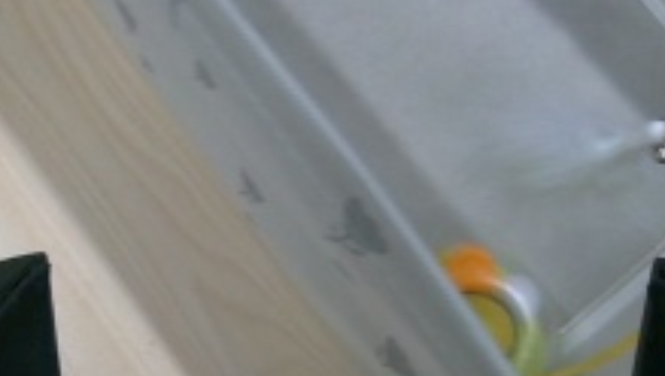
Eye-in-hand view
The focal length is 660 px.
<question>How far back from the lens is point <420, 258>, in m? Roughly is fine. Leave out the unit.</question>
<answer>0.17</answer>
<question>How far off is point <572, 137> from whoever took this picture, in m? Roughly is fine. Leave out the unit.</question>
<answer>0.40</answer>
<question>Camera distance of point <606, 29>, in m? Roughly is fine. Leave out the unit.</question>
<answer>0.41</answer>
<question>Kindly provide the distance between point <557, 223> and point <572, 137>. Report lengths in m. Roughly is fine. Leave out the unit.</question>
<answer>0.05</answer>
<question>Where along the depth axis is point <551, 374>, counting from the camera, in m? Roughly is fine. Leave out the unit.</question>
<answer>0.35</answer>
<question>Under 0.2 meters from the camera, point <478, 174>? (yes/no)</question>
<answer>no</answer>
